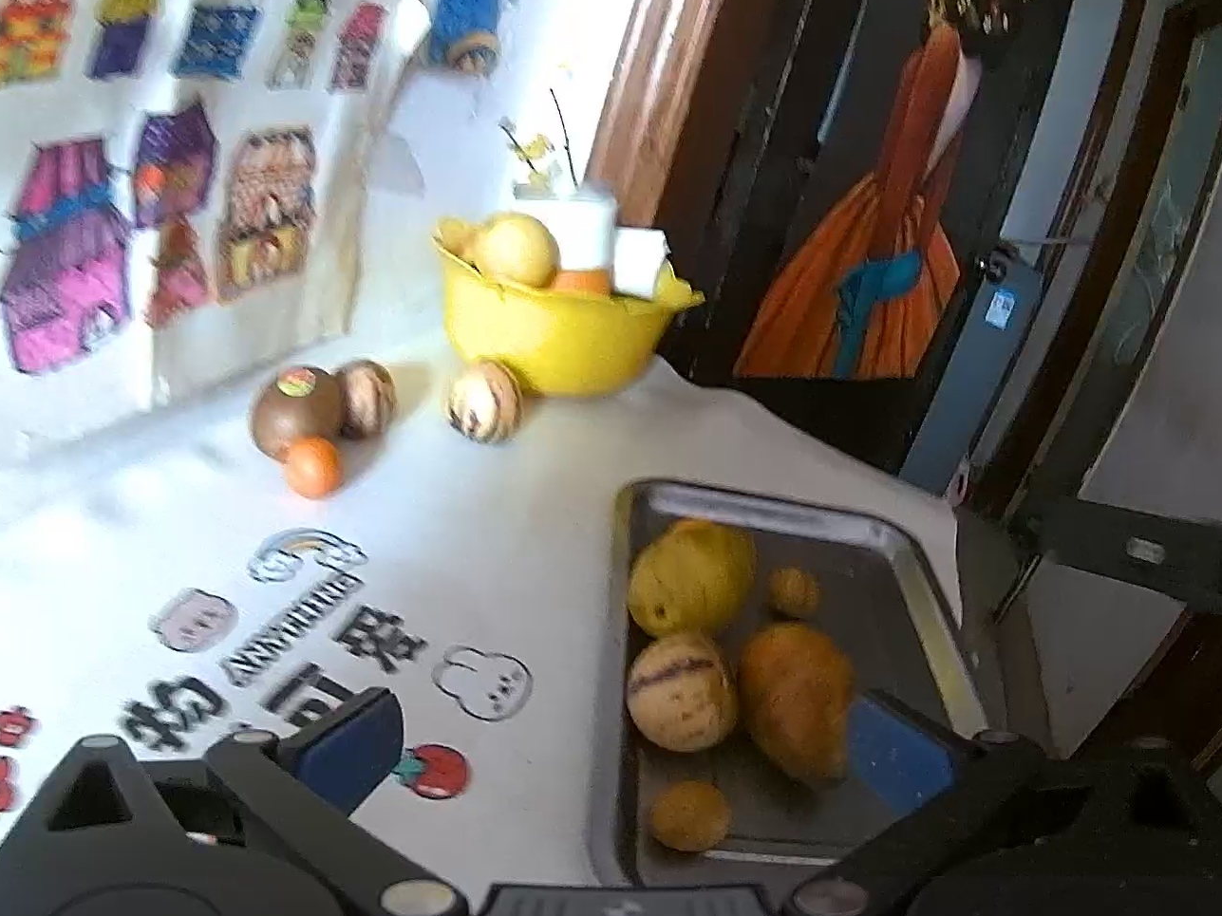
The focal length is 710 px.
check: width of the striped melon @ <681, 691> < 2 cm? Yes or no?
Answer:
No
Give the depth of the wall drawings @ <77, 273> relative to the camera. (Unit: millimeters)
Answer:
247 mm
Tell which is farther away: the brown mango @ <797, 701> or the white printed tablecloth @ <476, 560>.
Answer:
The white printed tablecloth
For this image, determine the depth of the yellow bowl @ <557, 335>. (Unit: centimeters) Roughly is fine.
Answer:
48 cm
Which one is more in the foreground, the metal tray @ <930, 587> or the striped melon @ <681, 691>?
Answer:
The striped melon
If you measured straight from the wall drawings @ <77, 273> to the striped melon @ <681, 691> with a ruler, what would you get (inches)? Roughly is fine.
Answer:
13 in
